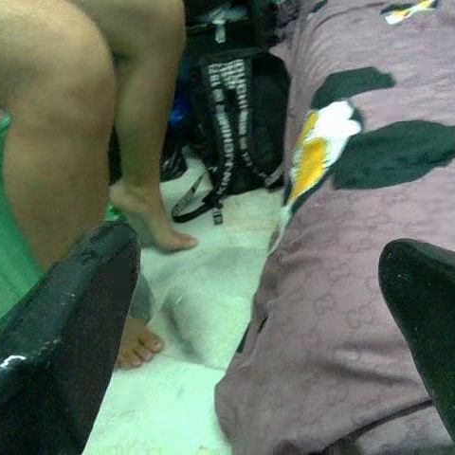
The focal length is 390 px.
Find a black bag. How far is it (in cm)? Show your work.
Position in the image: (240, 85)
Edges: (227, 196), (248, 49)
Span in pixels = sqrt((248 - 227)**2 + (196 - 49)**2) = 148 px
Physical span ~ 37.5 cm
Depth = focal length * physical span / span in pixels = 390 * 37.5 / 148 = 98.8 cm
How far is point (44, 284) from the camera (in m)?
0.068
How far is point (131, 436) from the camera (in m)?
0.623
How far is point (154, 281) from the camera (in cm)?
88.4
